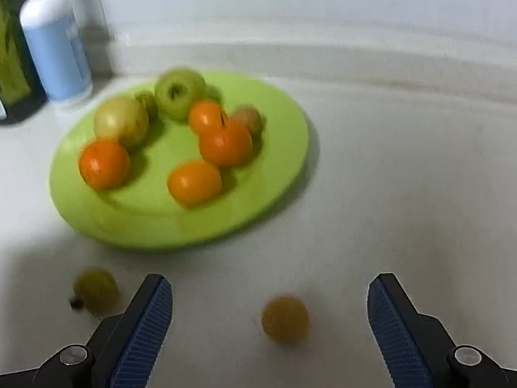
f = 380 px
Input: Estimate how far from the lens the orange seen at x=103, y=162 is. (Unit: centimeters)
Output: I'd estimate 26.7 centimeters.
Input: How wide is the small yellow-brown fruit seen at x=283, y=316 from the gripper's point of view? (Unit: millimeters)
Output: 25 millimeters, roughly.
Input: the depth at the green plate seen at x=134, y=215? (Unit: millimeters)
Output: Somewhere near 260 millimeters.
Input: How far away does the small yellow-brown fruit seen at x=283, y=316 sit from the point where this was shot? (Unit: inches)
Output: Somewhere near 7.5 inches.
